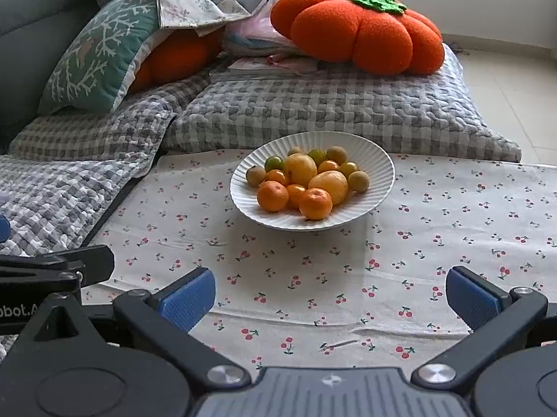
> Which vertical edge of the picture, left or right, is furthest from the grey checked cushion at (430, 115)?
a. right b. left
b. left
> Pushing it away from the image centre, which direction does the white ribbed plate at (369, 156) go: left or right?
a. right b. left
a. right
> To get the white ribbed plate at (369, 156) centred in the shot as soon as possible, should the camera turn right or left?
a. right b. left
a. right
